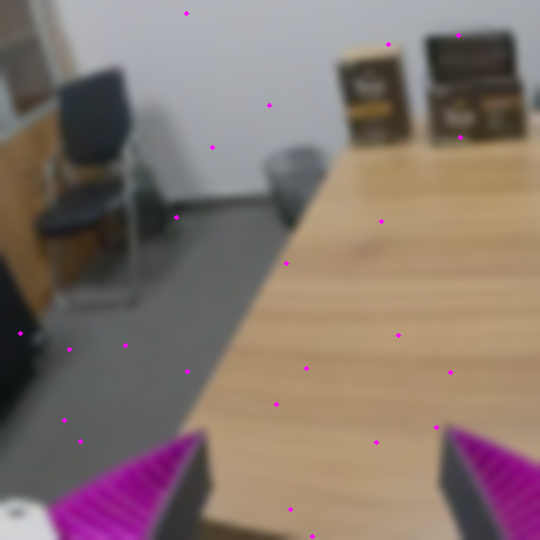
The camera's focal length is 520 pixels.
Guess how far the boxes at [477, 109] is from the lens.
69.3 cm
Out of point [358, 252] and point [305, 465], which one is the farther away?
point [358, 252]
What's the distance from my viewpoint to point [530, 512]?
10.1 cm
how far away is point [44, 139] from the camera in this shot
212.7 cm
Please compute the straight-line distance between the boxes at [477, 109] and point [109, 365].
143.3 cm
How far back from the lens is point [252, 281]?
191.1 cm
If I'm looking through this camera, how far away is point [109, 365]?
170.0 cm
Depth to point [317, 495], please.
33.3 cm
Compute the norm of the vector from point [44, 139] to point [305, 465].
217.5 cm
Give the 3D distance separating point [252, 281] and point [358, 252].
135.4 cm
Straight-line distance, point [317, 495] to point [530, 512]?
25.4 cm
